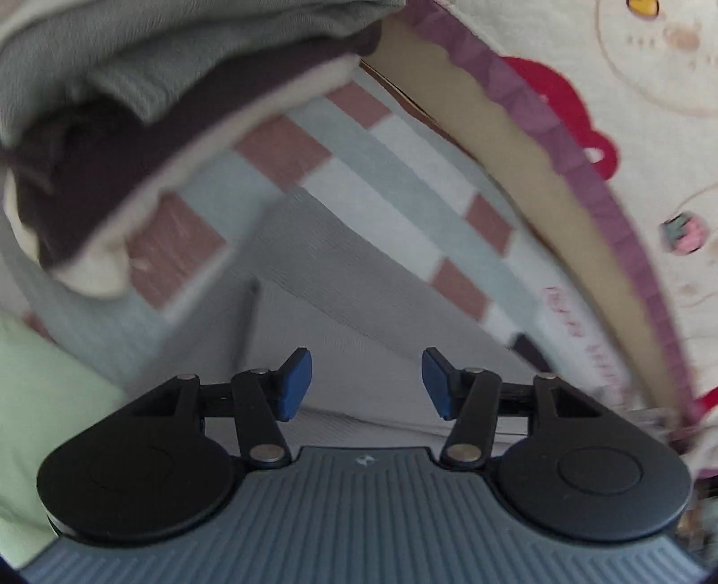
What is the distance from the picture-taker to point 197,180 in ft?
0.71

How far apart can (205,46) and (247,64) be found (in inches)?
1.91

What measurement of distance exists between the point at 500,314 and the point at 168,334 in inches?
11.42

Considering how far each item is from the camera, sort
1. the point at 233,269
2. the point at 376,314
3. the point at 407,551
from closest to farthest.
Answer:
the point at 407,551 → the point at 233,269 → the point at 376,314

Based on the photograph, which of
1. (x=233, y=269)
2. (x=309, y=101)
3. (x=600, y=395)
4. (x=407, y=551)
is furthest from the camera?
(x=600, y=395)

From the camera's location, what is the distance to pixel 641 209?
311 millimetres

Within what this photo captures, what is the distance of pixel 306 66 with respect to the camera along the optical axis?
216 millimetres

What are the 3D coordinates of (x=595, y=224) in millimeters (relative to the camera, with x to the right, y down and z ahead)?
(310, -73, 363)

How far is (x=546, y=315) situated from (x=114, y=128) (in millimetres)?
431

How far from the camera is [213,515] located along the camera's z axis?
0.04 metres

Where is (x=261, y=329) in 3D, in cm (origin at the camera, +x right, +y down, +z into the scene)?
(-6.0, 3.0, 19.3)

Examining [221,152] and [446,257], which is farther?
[446,257]

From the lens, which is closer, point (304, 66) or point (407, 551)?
point (407, 551)

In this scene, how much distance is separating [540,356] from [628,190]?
23.8 centimetres

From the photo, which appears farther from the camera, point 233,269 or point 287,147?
point 287,147

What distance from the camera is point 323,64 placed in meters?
0.24

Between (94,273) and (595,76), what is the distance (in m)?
0.47

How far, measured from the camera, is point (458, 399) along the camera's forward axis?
0.10 metres

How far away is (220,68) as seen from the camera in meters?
0.14

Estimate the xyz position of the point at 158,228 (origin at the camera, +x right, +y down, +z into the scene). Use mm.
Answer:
(-135, -34, 190)

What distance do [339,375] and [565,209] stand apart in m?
0.37

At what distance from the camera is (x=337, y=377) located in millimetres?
199

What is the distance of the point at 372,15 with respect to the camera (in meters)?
0.19
